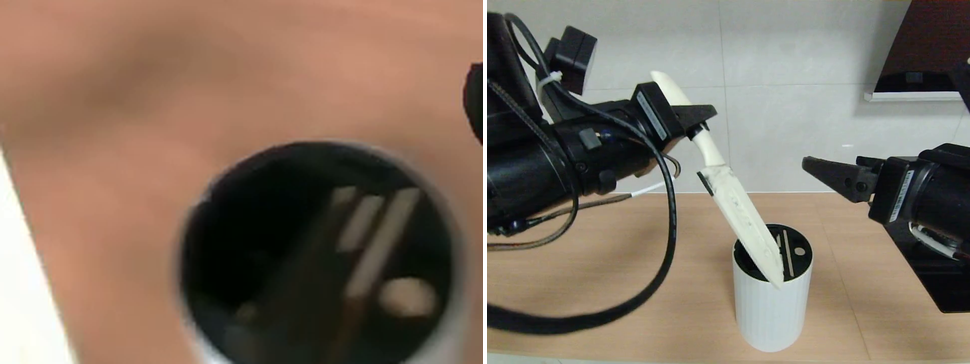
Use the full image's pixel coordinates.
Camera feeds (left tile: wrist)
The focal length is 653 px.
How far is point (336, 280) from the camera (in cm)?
32.9
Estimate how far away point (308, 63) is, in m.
0.741
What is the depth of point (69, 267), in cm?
62.0
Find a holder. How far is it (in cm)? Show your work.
Position in the image: (318, 268)
Edge pixels: (181, 293), (467, 293)
Size in pixels = 467 - 181 = 286 px
Physical size: about 14.1 cm
Distance = focal length * physical size / size in pixels = 653 * 14.1 / 286 = 32.2 cm
